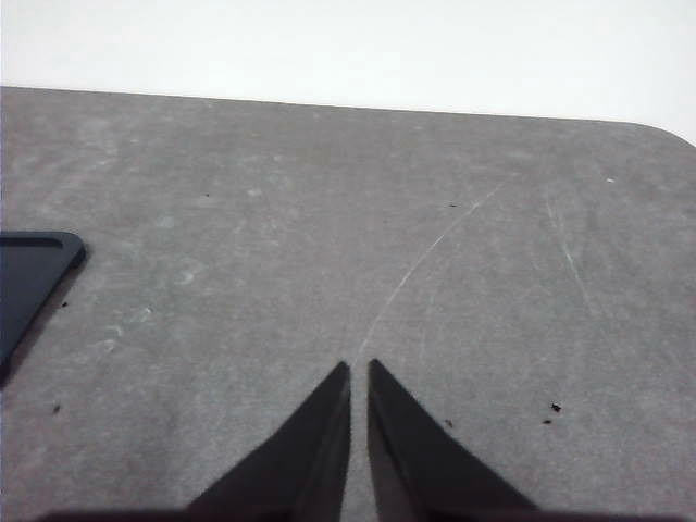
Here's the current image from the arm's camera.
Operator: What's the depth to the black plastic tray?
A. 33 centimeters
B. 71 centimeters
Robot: A
